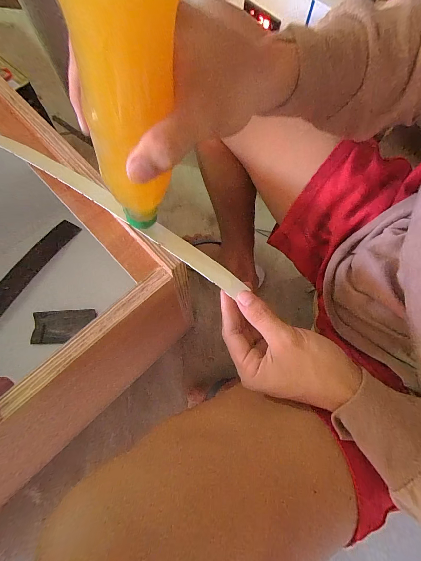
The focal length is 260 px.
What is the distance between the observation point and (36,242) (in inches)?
27.52

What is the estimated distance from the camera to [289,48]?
0.189m

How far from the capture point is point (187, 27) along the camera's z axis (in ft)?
0.497

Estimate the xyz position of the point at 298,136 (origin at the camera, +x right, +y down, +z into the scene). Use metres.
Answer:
(0.109, -0.177, 0.324)

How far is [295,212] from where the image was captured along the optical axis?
0.380 meters

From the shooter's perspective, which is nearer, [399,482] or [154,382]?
[399,482]

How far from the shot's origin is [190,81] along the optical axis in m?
0.155

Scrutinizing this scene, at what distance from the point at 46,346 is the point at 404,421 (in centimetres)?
66.0

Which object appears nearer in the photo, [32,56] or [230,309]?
[230,309]

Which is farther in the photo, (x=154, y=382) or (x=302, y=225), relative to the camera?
(x=154, y=382)

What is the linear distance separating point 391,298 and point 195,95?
0.901 feet

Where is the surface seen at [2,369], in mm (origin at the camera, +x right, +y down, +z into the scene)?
(-463, 197, 584)

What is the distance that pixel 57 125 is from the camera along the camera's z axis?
2.902 ft

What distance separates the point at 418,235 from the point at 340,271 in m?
0.088

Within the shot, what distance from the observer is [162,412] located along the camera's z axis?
56.9 cm

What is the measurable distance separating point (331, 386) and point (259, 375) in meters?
0.058

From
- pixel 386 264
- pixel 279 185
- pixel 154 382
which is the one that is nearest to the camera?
pixel 386 264

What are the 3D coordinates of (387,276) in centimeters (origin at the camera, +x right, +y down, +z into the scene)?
(19.8, -0.4, 29.4)

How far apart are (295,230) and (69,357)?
0.338 meters

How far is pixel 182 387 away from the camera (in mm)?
595

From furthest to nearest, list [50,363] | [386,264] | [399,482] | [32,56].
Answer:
1. [32,56]
2. [386,264]
3. [50,363]
4. [399,482]

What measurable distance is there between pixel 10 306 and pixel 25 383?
1.575 ft

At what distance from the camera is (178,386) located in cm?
59.7
